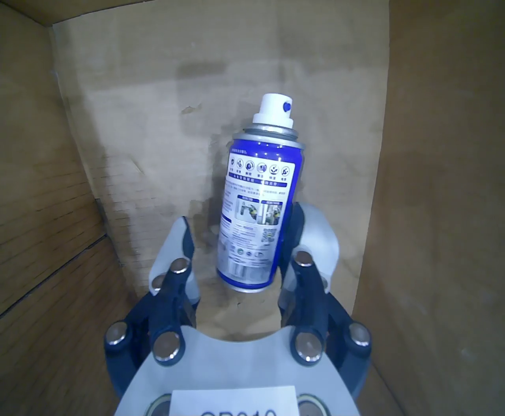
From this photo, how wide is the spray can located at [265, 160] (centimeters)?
3.8 centimeters.
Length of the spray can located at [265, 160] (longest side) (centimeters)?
11.0 centimeters.
